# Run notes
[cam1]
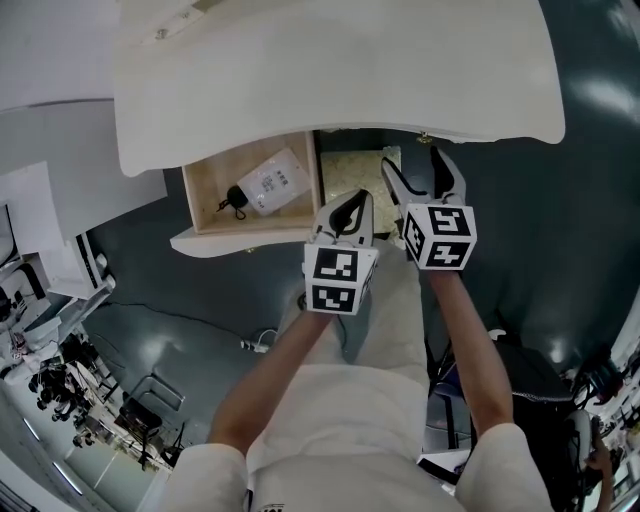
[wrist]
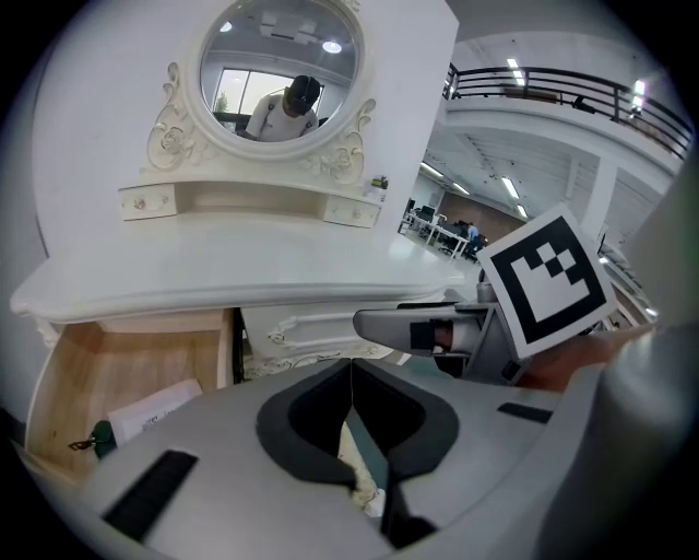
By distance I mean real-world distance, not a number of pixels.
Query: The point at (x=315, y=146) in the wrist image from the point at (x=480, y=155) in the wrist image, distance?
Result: about 425.1 cm
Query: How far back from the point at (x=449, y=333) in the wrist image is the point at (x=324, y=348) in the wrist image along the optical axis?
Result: about 18.4 cm
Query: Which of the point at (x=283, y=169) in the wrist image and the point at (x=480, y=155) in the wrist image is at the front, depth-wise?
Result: the point at (x=283, y=169) in the wrist image
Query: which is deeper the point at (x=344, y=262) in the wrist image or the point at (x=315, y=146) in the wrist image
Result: the point at (x=315, y=146) in the wrist image
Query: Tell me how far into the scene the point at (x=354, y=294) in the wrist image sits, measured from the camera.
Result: about 22.1 cm
